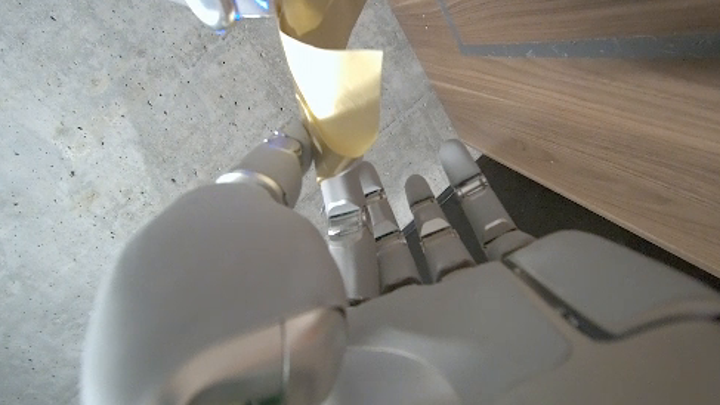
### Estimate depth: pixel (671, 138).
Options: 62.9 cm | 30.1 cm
30.1 cm

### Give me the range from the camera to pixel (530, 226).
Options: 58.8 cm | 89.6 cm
58.8 cm

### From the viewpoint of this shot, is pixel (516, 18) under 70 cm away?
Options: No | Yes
Yes

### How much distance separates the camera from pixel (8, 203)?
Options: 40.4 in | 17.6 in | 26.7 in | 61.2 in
26.7 in

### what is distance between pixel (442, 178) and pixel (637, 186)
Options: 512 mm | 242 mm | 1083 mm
512 mm

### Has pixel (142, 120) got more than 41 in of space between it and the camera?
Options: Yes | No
No

